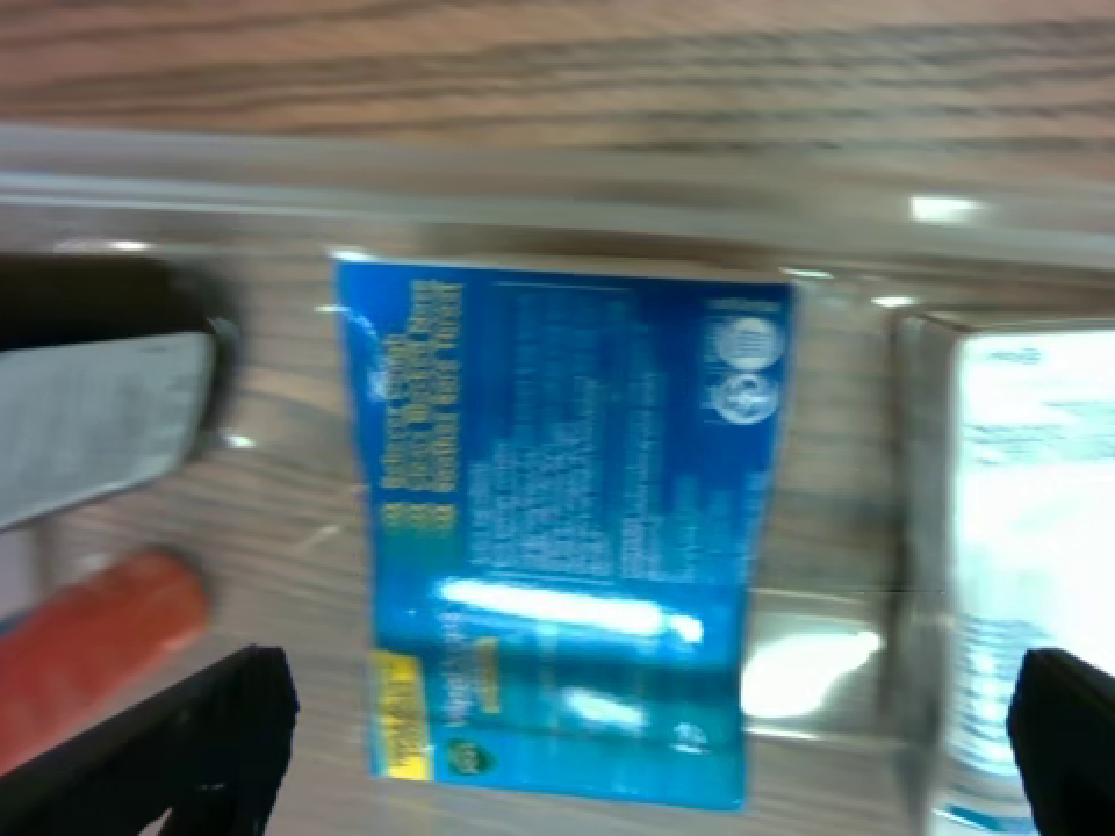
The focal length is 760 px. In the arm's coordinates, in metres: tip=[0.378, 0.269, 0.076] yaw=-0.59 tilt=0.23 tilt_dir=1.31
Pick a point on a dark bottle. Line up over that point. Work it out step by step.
Dark bottle: pixel (68, 347)
Going straight down, the gripper lands at: (661, 546)
Error right in the image ≈ -0.104 m
Error up in the image ≈ 0.037 m
Image right, in the arm's axes = (cos(yaw), sin(yaw)) = (cos(-0.59), sin(-0.59)) = (0.831, -0.556)
Image up, in the arm's axes = (-sin(yaw), cos(yaw)) = (0.556, 0.831)
Move = error right · image right + error up · image up = -0.104 · (0.831, -0.556) + 0.037 · (0.556, 0.831) = (-0.066, 0.089) m
New position = tip + move = (0.378, 0.269) + (-0.066, 0.089) = (0.312, 0.358) m
Length of the move = √((-0.066)² + 0.089²) = 0.111 m
Already lined up (within 0.02 m)? 0.111 ≥ 0.02, so no
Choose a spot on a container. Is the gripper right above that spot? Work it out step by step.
Container: pixel (893, 244)
Going straight down, the gripper lands at: (661, 546)
Error right in the image ≈ 0.048 m
Error up in the image ≈ 0.056 m
Image right, in the arm's axes = (cos(yaw), sin(yaw)) = (cos(-0.59), sin(-0.59)) = (0.831, -0.556)
Image up, in the arm's axes = (-sin(yaw), cos(yaw)) = (0.556, 0.831)
Move = error right · image right + error up · image up = 0.048 · (0.831, -0.556) + 0.056 · (0.556, 0.831) = (0.071, 0.020) m
New position = tip + move = (0.378, 0.269) + (0.071, 0.020) = (0.449, 0.289) m
Length of the move = √(0.071² + 0.020²) = 0.074 m
Lined up (within 0.02 m)? 0.074 ≥ 0.02, so no
